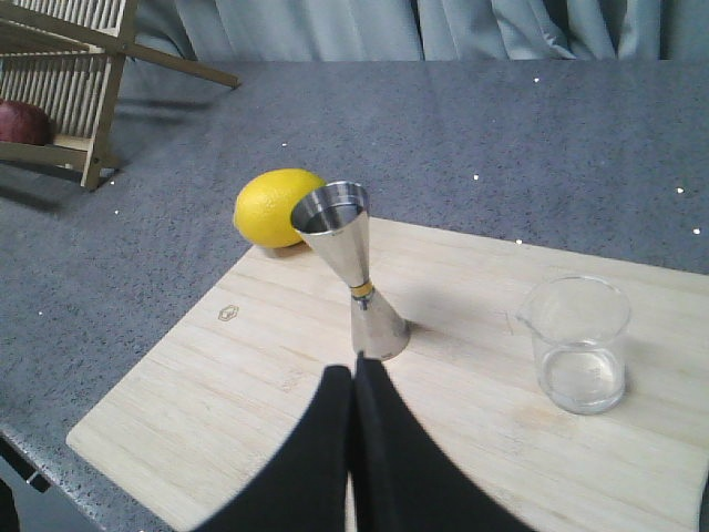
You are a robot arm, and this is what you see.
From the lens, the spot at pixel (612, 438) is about 0.281 metres away.
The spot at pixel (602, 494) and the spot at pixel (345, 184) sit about 0.206 metres from each other.
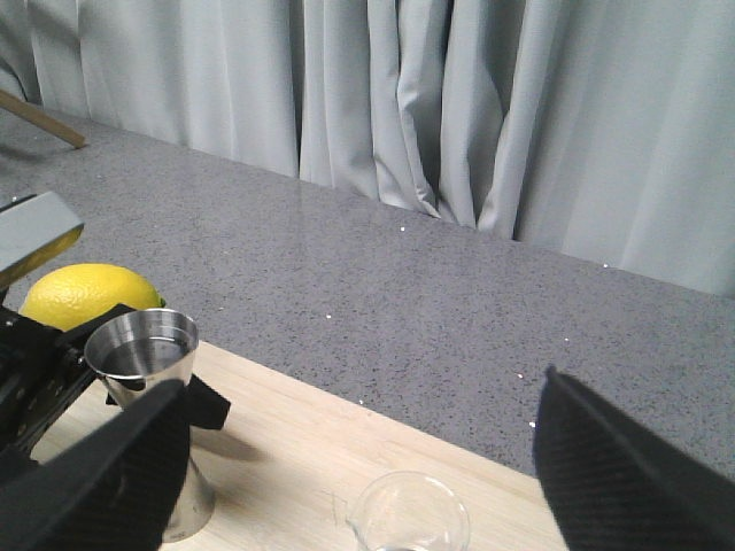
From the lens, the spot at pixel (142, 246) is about 0.572 metres away.
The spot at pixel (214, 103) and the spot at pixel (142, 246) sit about 0.269 metres from each other.
